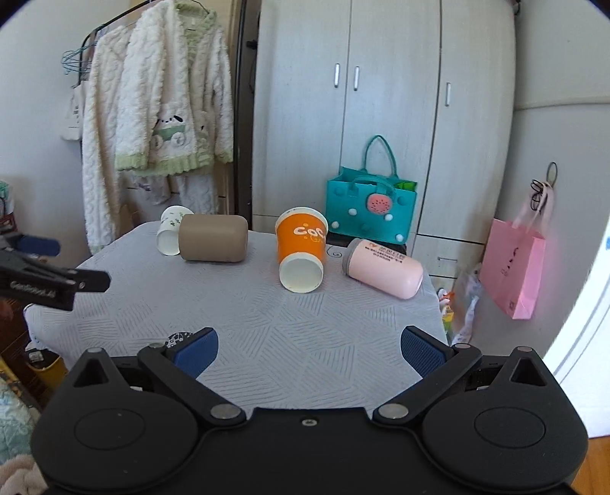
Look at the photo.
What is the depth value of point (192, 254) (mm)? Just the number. 413
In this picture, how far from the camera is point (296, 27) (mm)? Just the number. 781
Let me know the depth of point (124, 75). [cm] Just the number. 55.4
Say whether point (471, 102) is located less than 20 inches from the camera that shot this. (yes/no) no
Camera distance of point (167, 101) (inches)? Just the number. 26.7
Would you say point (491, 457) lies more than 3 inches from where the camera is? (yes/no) no
